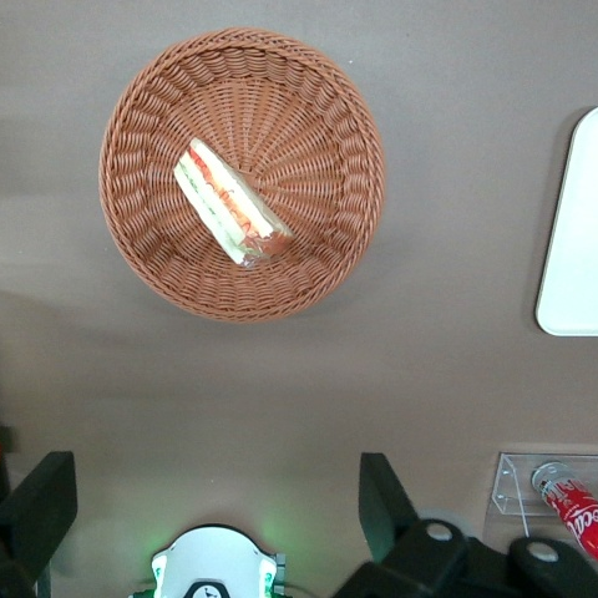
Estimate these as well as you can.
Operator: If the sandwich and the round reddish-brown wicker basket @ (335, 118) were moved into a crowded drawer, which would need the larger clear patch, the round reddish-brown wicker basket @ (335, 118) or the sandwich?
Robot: the round reddish-brown wicker basket
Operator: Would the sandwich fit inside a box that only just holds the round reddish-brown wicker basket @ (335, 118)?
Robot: yes
